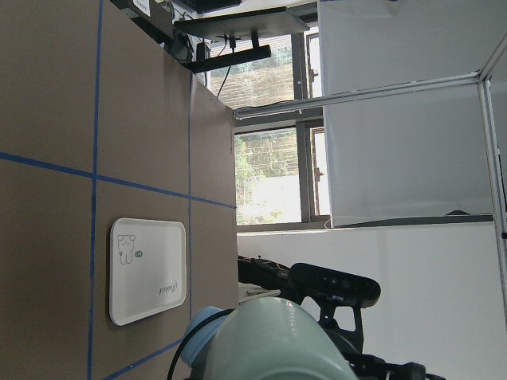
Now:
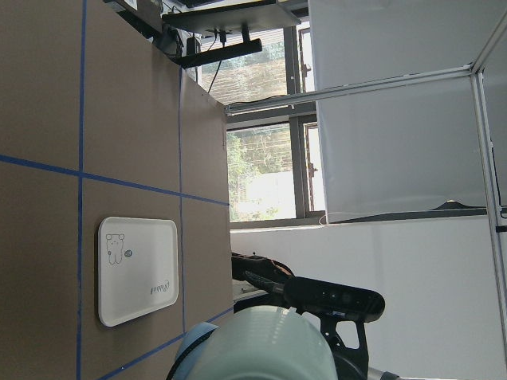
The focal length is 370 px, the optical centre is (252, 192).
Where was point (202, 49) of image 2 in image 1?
[211, 55]
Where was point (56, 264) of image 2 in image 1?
[70, 264]
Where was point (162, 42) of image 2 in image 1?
[173, 48]
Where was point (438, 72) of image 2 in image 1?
[446, 79]
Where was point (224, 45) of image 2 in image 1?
[234, 50]
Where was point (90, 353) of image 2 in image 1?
[101, 351]
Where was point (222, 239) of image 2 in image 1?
[228, 242]
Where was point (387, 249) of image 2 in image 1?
[393, 255]
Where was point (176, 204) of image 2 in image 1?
[185, 206]
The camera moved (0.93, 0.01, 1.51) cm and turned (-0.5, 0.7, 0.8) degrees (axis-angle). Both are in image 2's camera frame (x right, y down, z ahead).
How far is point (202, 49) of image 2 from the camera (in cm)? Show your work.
In image 1: (211, 55)
Lens distortion: small
Corrected for the turn = (211, 55) rotated by (0.5, -0.7, -0.8) degrees = (204, 52)
Parallax in y = 52 - 49 = 3 px, too small to triangulate
Depth ≈ 139.5 cm
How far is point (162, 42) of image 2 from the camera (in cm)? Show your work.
In image 1: (173, 48)
Lens distortion: small
Corrected for the turn = (173, 48) rotated by (0.5, -0.7, -0.8) degrees = (166, 45)
Parallax in x = 166 - 162 = 4 px, too small to triangulate
Depth ≈ 116.6 cm
